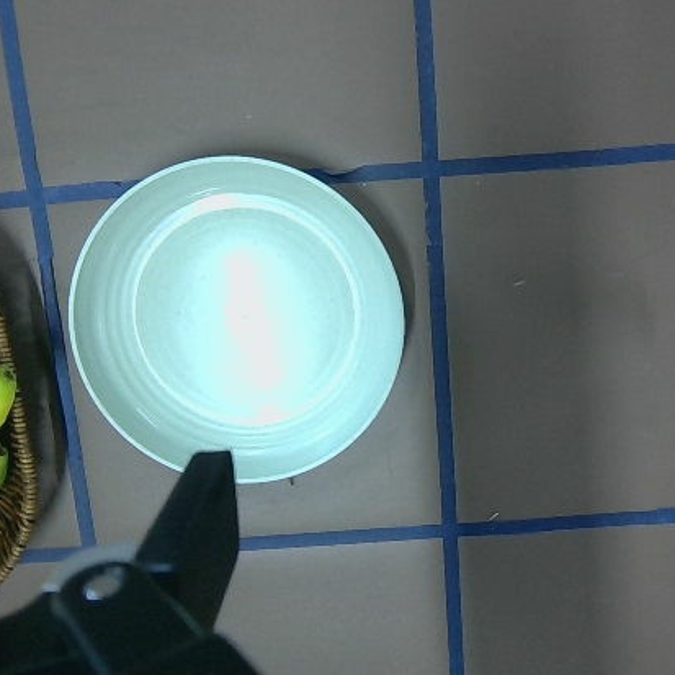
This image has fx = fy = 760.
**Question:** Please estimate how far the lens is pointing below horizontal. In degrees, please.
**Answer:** 74

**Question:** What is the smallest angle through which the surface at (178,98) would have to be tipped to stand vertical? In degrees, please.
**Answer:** 90

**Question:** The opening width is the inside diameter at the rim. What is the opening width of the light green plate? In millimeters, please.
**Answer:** 185

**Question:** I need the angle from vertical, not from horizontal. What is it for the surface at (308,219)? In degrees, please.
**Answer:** 65

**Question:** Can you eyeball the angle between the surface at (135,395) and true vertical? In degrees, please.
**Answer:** 63

